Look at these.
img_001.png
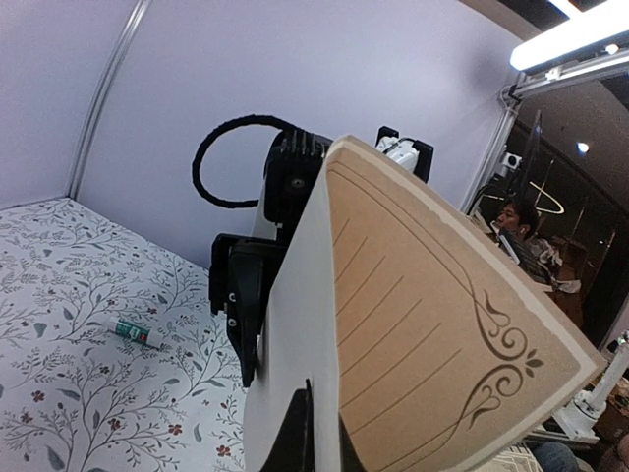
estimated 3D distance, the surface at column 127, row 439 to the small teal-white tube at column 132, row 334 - 7.0 inches
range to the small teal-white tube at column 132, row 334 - 16.9 inches
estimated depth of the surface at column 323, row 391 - 3.2 inches
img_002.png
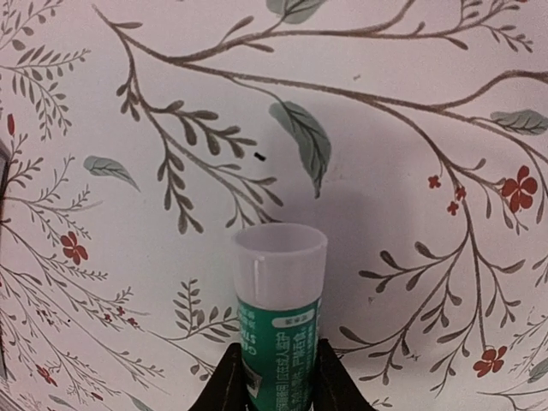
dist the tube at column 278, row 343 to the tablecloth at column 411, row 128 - 2.6 inches
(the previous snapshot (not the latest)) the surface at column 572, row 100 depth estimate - 97.6 inches
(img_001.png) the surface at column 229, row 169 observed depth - 31.3 inches
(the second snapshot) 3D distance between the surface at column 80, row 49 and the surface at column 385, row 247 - 4.8 inches
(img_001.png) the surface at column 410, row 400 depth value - 4.2 inches
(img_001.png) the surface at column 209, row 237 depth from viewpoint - 32.7 inches
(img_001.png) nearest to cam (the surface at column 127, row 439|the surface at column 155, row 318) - the surface at column 127, row 439
